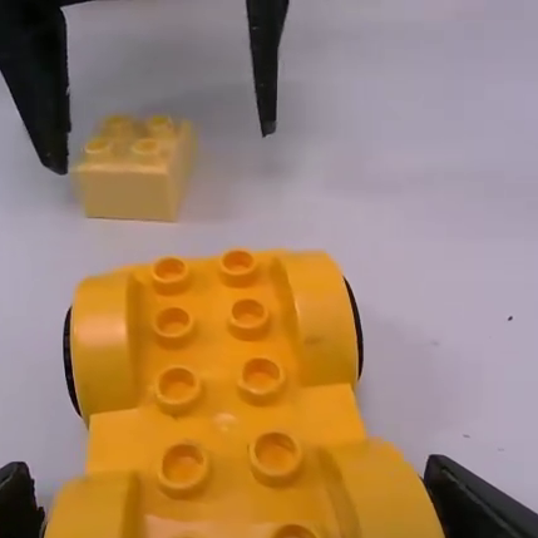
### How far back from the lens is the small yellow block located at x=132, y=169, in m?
0.154 meters.

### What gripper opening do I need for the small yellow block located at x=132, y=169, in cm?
3.9 centimeters.

